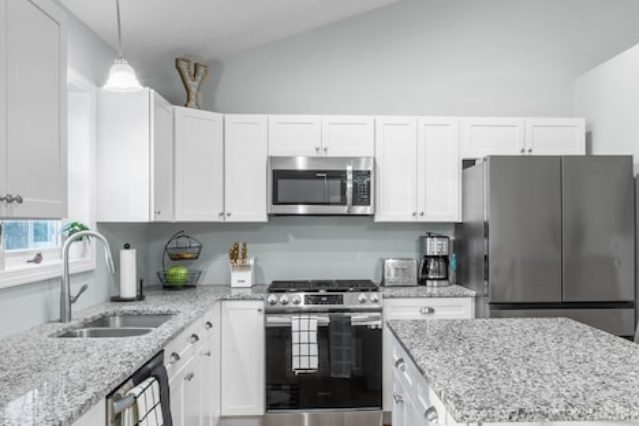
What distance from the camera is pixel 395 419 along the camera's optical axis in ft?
7.23

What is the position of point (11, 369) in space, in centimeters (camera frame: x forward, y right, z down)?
(168, -97, 49)

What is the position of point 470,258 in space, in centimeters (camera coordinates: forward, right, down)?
(353, 102, 31)

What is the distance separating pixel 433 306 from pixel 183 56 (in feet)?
8.17

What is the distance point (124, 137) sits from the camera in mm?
3075

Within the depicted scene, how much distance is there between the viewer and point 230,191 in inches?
145

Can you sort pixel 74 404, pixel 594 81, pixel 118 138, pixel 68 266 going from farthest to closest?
pixel 594 81
pixel 118 138
pixel 68 266
pixel 74 404

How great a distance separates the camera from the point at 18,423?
3.94 feet

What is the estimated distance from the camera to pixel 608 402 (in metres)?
1.21

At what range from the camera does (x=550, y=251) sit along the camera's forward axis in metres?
3.21

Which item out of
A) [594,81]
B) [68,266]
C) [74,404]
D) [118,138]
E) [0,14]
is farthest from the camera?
[594,81]

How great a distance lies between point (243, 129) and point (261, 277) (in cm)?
112

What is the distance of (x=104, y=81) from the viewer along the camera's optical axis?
3.16 metres

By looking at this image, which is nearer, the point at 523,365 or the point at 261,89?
the point at 523,365

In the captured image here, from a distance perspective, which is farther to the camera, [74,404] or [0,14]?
[0,14]

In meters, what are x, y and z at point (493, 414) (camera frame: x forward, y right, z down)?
(1.18, 0.40, 0.46)

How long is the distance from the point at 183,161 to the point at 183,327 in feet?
4.82

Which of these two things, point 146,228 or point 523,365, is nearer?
point 523,365

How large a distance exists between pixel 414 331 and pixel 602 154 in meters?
2.33

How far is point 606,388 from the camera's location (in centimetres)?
131

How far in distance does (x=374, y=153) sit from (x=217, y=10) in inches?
53.8

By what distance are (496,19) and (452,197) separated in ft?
4.88

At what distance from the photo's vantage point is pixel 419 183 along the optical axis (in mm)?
3715
